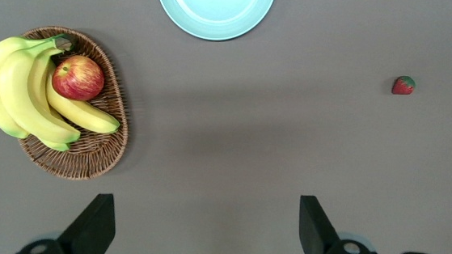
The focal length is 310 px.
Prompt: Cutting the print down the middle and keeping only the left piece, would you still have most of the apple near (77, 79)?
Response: Yes

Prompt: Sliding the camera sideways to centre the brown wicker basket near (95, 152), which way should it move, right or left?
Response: Left

